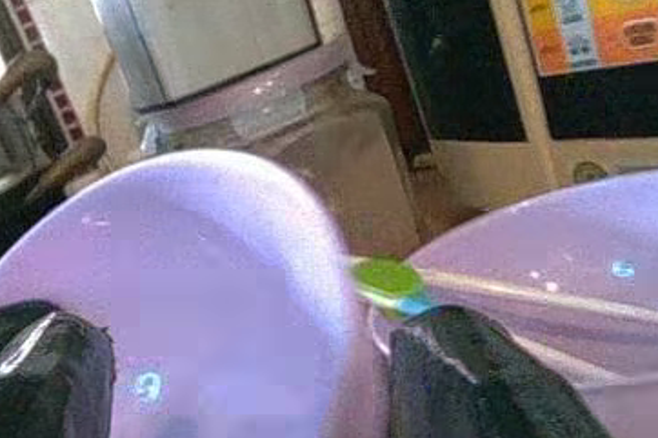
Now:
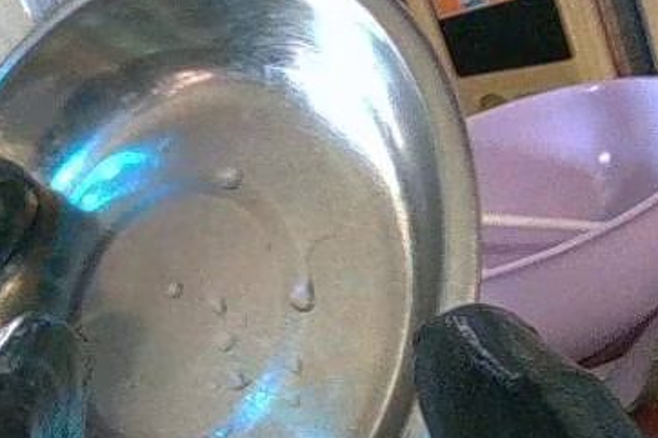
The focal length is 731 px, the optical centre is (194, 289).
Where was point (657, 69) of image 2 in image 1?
out of view
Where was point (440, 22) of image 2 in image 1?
[540, 79]
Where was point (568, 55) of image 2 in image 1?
out of view
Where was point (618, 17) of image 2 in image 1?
out of view
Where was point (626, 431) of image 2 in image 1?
on the gripper
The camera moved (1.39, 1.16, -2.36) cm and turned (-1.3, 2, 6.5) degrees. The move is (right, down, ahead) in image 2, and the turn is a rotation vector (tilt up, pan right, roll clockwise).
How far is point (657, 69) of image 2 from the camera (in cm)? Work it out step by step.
In image 1: out of view, so can't triangulate
Depth by eye ≈ 28.3 cm
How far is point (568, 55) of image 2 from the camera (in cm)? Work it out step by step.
In image 1: out of view, so can't triangulate
Depth by eye ≈ 31.0 cm
